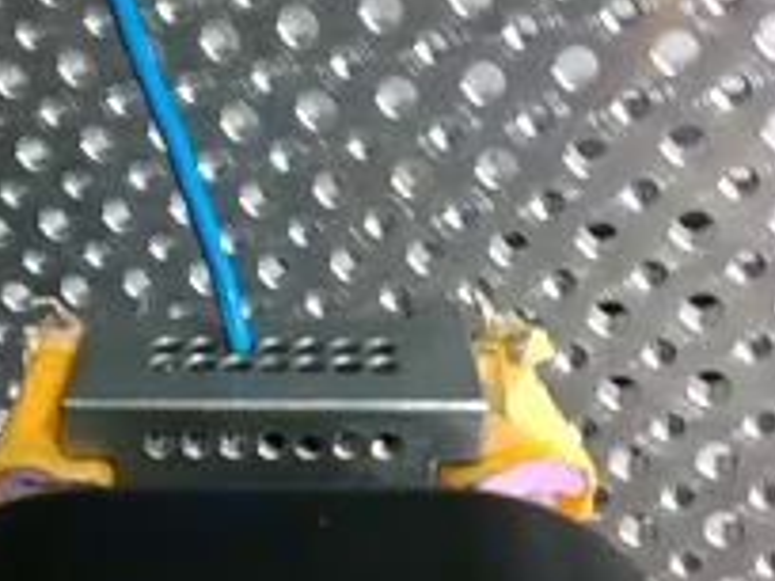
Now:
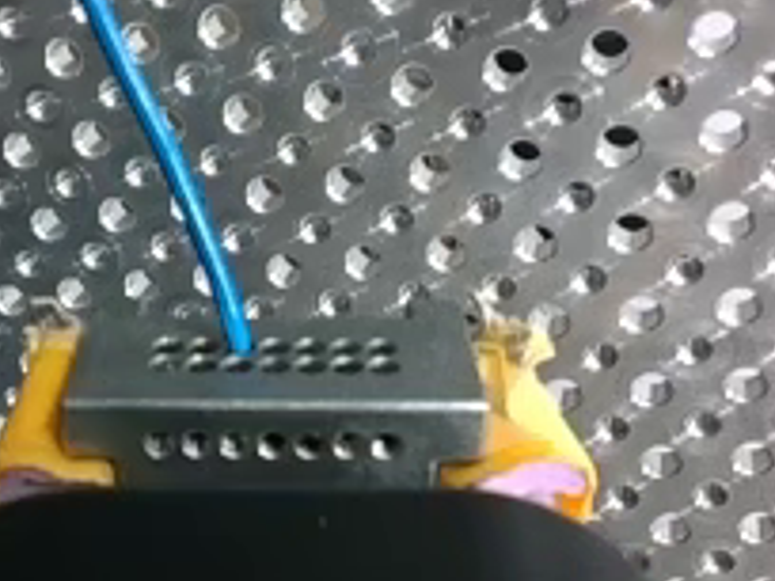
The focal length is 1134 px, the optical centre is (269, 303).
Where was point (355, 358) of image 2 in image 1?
on the gripper
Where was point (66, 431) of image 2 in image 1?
on the gripper
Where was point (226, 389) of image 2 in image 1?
on the gripper
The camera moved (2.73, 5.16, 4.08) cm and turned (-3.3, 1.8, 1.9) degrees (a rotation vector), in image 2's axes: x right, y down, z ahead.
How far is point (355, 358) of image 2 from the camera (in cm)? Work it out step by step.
Match in image 1: it moves with the camera, so can't triangulate
Depth by eye ≈ 12.4 cm
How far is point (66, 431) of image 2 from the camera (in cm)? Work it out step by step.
Match in image 1: it moves with the camera, so can't triangulate
Depth by eye ≈ 11.8 cm
